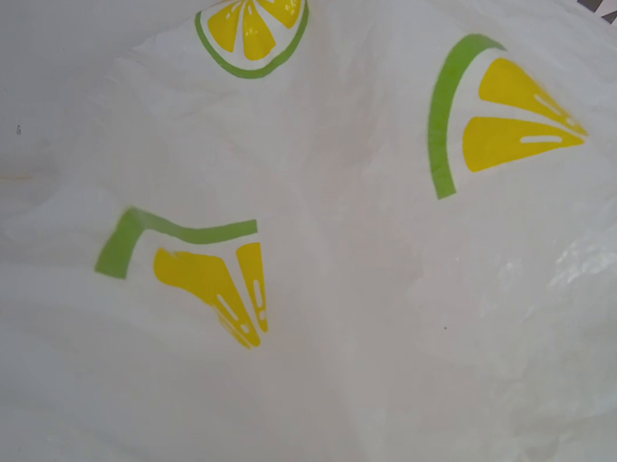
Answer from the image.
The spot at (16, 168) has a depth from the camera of 28.3 cm.
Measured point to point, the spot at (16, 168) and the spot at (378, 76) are 24.8 cm apart.
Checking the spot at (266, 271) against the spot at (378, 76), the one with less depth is the spot at (378, 76).
